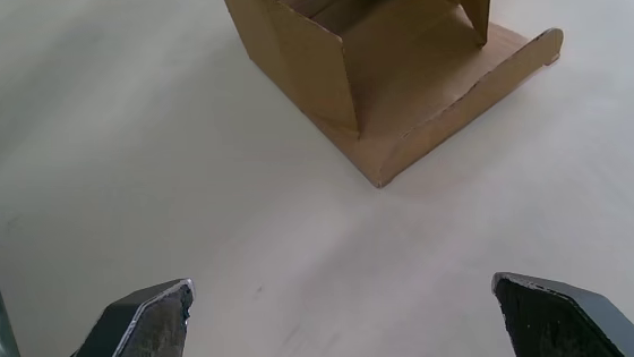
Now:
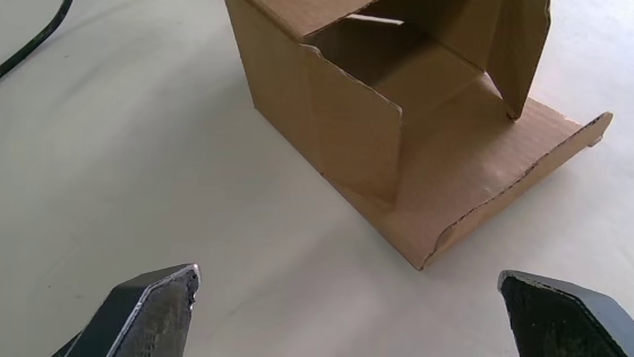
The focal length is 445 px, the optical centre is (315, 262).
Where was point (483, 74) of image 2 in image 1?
[458, 6]
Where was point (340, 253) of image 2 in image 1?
[315, 178]
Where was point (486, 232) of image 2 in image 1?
[445, 152]
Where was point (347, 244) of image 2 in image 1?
[321, 170]
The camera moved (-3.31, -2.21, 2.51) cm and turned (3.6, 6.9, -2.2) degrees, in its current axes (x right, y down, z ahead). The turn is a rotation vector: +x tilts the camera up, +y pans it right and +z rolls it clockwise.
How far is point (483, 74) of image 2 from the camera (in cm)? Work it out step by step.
In image 1: (458, 6)
Lens distortion: small
With the camera's turn undone = (458, 6) rotated by (-3.6, -6.9, 2.2) degrees = (406, 53)
Parallax in x = 406 - 483 = -77 px
Pixels from centre = 406 - 315 = 91 px
Depth = (focal length * move right - pixels from centre * move ahead) / parallax = (445 * (-3.31) - 91 * 2.51) / (-77) = (-1472.95 - 228.41) / (-77) = -1701.36 / (-77) = 22.1 cm
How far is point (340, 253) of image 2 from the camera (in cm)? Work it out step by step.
In image 1: (315, 178)
Lens distortion: small
With the camera's turn undone = (315, 178) rotated by (-3.6, -6.9, 2.2) degrees = (264, 205)
Parallax in x = 264 - 340 = -76 px
Pixels from centre = 264 - 315 = -51 px
Depth = (focal length * move right - pixels from centre * move ahead) / parallax = (445 * (-3.31) - (-51) * 2.51) / (-76) = (-1472.95 - (-128.01)) / (-76) = -1344.94 / (-76) = 17.7 cm
